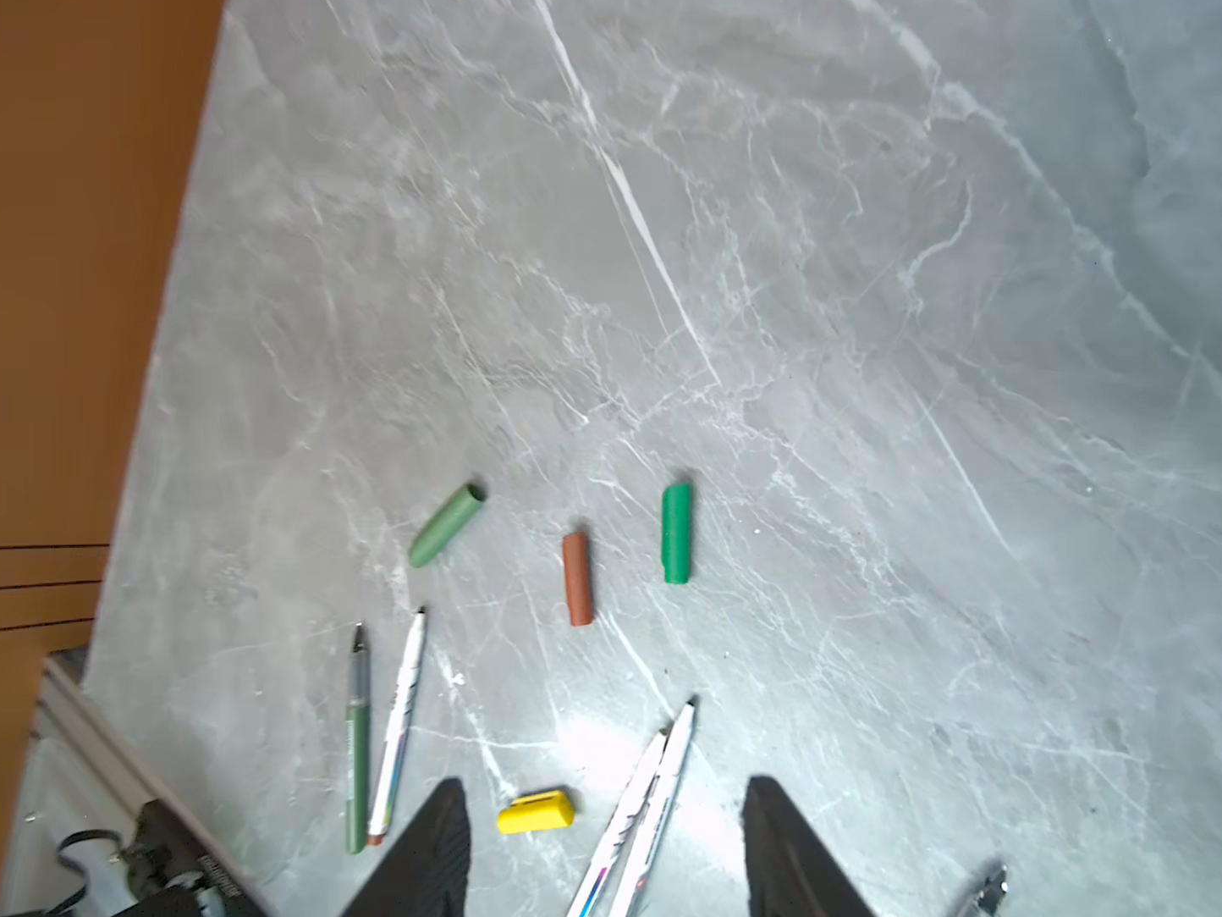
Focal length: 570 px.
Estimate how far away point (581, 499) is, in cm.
28.8
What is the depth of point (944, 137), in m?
0.223
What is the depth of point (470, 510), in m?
0.310
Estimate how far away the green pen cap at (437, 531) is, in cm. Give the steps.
True span ≈ 5.9 cm
Opposite edges: (409, 561), (479, 487)
Apparent span = √((479 − 409)² + (561 − 487)²) = 102 px
Depth = focal length × true span / apparent span = 570 × 5.9 / 102 = 33.0 cm
